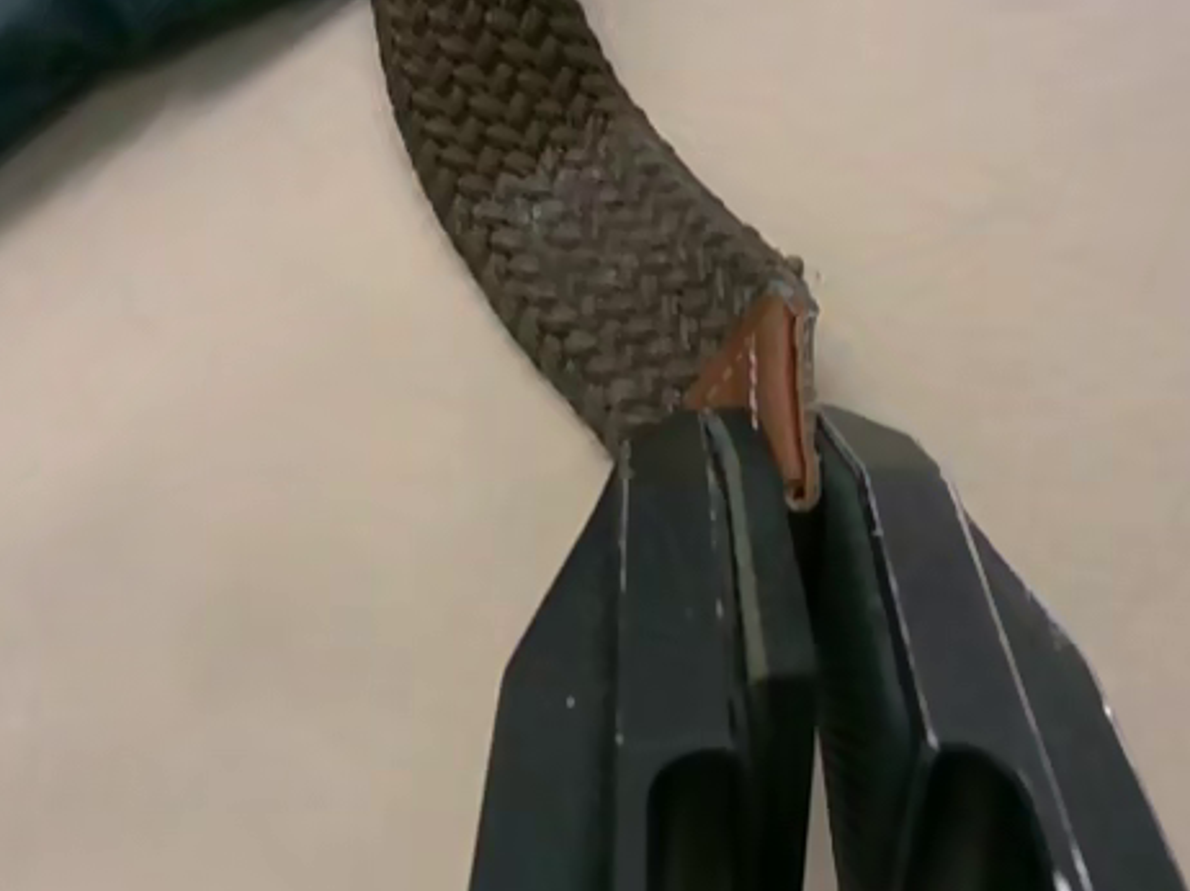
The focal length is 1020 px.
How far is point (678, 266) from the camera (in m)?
0.135
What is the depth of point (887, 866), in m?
0.062
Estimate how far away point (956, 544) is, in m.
0.069
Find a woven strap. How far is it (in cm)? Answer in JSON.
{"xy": [652, 305], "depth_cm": 13.3}
